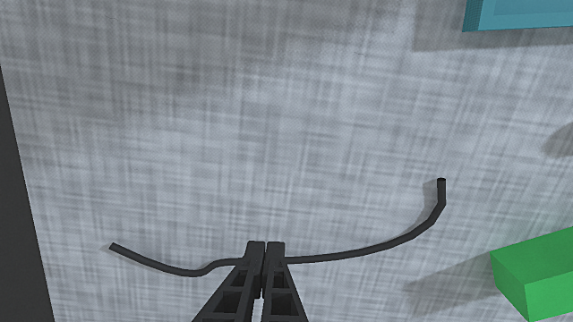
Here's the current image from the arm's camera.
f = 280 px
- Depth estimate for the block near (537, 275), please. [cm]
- About 19.9 cm from the camera.
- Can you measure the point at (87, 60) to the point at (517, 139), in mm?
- roughly 290 mm
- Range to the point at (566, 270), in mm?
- About 194 mm.
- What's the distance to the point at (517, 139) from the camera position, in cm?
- It's about 19.7 cm away.
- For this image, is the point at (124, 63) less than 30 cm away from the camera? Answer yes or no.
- Yes.
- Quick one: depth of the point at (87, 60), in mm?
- About 179 mm.
